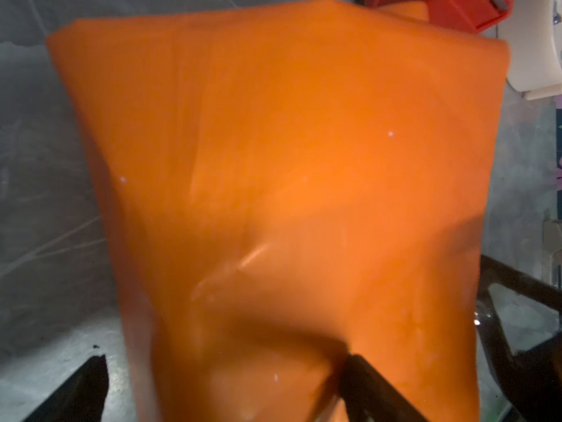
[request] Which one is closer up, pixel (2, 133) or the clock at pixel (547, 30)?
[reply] Pixel (2, 133).
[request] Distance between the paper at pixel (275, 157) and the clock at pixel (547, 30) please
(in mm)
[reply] 403 mm.
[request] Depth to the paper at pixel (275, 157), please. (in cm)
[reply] 7 cm.
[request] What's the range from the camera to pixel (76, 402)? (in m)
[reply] 0.06 m.
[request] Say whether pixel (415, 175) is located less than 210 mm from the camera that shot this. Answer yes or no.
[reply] Yes.
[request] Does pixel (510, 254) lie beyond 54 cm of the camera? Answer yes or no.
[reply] No.
